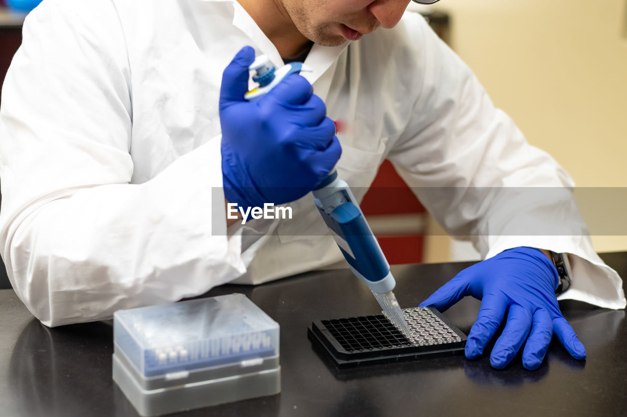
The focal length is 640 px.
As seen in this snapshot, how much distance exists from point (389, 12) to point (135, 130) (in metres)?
0.52

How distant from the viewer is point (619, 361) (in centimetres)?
94

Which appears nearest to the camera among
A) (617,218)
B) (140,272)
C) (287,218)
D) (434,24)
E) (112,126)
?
(140,272)

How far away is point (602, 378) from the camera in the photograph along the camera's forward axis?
0.88 meters

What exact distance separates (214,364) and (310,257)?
687mm

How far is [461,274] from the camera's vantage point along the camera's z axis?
1175mm

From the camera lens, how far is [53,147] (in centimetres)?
100

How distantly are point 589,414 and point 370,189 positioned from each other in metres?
1.98

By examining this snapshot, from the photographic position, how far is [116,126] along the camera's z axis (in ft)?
3.68

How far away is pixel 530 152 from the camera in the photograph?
1546 mm

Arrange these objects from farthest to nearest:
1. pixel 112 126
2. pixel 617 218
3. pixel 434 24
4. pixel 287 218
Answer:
pixel 434 24
pixel 617 218
pixel 287 218
pixel 112 126

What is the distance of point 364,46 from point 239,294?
2.51 ft

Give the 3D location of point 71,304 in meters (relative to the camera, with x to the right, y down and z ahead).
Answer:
(-0.36, 0.14, 0.94)

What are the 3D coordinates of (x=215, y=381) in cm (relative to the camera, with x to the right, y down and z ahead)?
(-12, 20, 75)

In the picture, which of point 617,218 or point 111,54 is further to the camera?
point 617,218

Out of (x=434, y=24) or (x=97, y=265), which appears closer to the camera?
(x=97, y=265)

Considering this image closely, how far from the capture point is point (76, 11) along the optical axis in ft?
3.77

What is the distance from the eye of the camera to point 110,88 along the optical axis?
112 cm

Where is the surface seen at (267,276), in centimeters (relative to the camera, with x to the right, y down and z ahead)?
(-9, 14, 128)

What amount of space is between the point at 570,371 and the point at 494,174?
2.29ft

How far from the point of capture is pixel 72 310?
951mm

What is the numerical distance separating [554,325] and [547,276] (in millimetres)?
185
